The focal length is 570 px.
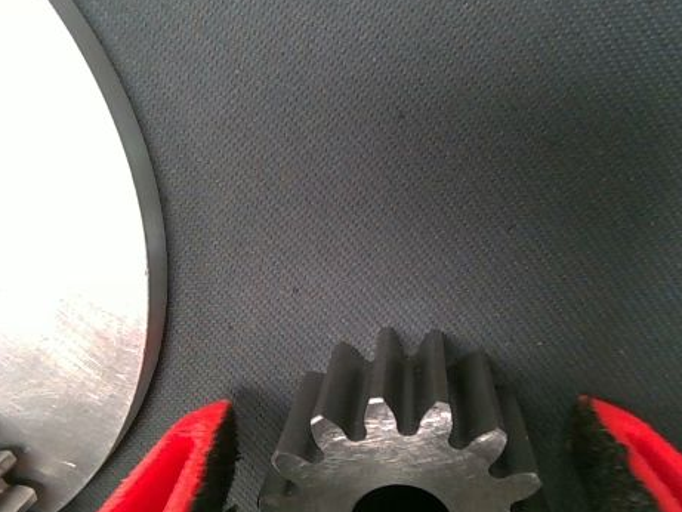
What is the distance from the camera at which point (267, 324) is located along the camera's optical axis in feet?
0.319

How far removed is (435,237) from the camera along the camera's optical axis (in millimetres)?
90

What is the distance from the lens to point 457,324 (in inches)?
3.67

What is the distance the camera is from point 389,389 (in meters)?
0.076

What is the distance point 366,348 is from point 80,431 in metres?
0.052

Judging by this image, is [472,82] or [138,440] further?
[138,440]

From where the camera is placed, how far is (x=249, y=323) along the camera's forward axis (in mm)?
98

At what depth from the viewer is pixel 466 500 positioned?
7.4cm

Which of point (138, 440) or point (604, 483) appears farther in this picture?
point (138, 440)

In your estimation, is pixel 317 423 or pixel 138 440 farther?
pixel 138 440

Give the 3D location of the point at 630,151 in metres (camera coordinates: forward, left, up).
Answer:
(0.083, -0.043, 0.015)

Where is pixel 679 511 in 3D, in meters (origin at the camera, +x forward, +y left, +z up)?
(0.065, -0.041, -0.031)

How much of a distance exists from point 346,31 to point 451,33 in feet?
0.049

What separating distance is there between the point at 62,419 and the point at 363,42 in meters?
0.080

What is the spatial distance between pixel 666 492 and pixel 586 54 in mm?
60

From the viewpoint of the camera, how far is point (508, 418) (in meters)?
0.086

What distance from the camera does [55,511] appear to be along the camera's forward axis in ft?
0.341

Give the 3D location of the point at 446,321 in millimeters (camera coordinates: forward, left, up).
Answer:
(93, -17, -11)

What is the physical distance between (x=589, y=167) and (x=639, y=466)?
0.043m

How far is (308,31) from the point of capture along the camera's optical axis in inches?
3.34

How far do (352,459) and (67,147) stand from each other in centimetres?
6.2
